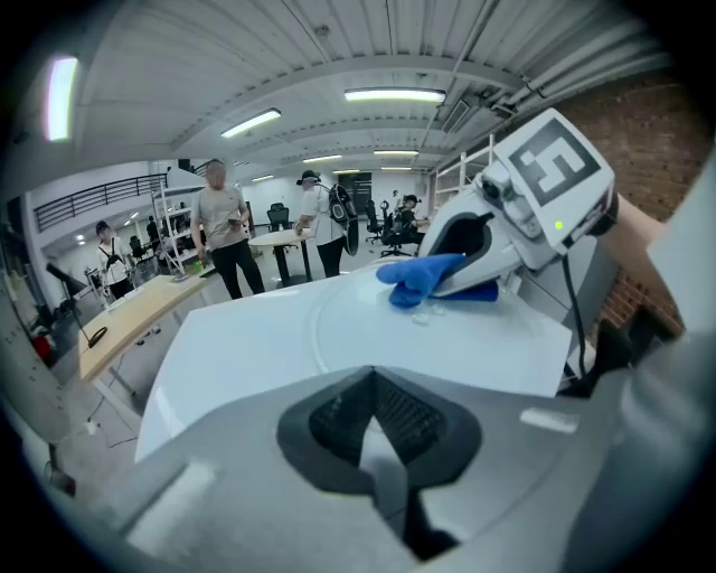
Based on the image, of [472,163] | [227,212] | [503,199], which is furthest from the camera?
[472,163]

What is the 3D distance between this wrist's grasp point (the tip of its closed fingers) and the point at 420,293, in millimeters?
76

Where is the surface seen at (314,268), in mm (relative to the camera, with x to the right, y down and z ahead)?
(-919, -282, 2993)

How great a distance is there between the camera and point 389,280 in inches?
7.00

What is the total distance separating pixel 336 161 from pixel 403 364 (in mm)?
5943

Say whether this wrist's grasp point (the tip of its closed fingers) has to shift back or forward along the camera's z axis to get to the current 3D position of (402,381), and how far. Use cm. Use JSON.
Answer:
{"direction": "back", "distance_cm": 2.6}

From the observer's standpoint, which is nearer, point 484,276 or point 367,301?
point 484,276

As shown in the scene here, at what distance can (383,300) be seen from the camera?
19.2cm

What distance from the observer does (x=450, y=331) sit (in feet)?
0.486

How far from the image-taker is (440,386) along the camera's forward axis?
0.070 m

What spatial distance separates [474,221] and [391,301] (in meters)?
0.119

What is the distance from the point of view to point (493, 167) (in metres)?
0.101

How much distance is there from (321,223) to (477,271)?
1.773 meters

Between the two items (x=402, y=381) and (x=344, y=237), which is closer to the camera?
(x=402, y=381)

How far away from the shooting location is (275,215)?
10.832ft

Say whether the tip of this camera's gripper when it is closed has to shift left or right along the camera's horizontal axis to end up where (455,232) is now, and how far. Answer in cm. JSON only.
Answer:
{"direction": "right", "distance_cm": 9.0}

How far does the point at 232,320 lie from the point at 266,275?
3117 mm

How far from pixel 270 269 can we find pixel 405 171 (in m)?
4.754

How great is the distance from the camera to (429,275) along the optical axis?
143 millimetres

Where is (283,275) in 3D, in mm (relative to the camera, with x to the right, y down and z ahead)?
(-1121, -103, 2172)

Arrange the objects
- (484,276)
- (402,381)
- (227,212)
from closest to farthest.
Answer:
(402,381), (484,276), (227,212)

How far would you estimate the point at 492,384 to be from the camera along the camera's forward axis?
0.110 meters

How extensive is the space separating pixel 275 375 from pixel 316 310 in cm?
7.9

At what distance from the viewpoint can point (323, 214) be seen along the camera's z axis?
1653 millimetres

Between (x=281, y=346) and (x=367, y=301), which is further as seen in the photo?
(x=367, y=301)

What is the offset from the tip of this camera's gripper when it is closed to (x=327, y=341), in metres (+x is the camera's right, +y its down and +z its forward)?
(-0.043, 0.001, 0.039)

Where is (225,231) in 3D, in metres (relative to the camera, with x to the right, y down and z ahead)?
(-1.400, -0.525, 1.359)
